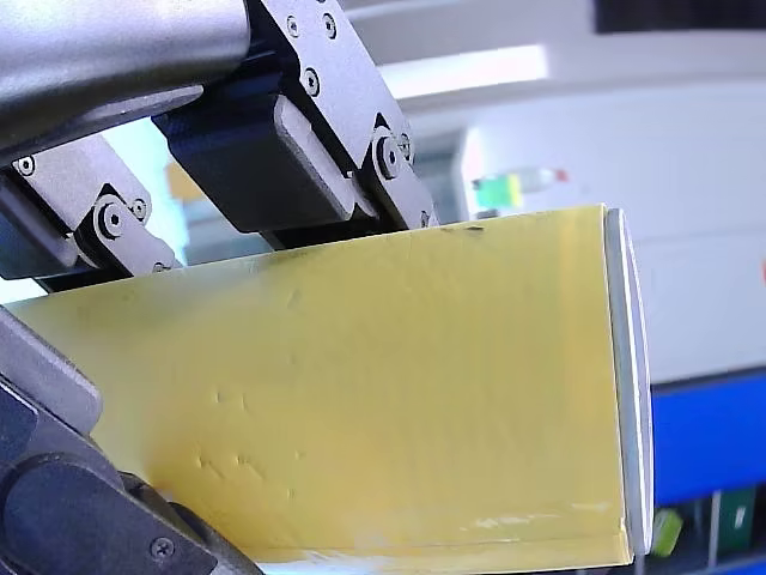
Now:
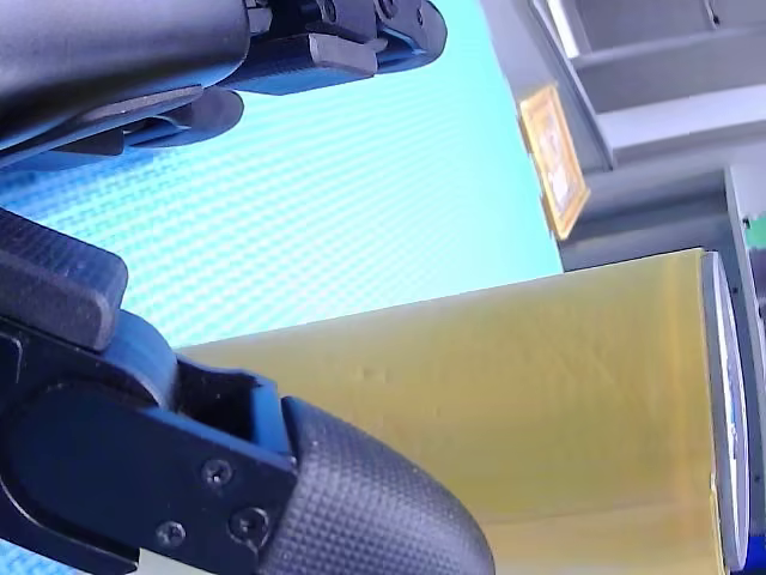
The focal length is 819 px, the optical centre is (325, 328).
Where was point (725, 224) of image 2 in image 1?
[447, 187]
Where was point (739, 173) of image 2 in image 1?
[477, 134]
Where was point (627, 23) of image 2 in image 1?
out of view
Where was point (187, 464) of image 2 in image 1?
on the gripper
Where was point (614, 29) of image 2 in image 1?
out of view
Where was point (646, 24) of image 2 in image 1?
out of view
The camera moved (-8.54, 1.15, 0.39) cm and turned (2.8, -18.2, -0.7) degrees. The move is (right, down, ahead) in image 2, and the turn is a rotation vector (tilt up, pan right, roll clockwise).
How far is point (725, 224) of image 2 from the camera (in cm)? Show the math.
In image 1: (447, 187)
Lens distortion: too large to triangulate
Depth ≈ 150.4 cm
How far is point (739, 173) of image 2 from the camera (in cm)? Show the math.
In image 1: (477, 134)
Lens distortion: too large to triangulate
Depth ≈ 218.6 cm
